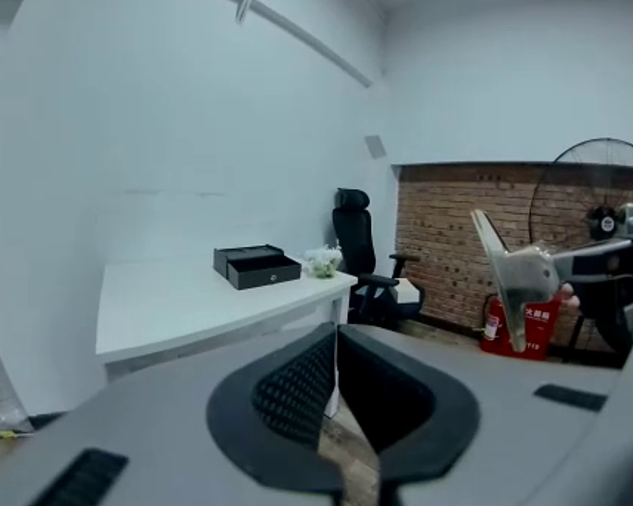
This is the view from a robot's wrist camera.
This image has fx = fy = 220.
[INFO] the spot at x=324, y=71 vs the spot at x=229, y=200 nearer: spot at x=229, y=200
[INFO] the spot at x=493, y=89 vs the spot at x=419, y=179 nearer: spot at x=493, y=89
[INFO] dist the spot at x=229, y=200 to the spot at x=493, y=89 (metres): 2.05
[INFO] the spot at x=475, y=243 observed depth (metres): 1.59
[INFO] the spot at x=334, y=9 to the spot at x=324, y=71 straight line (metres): 0.59
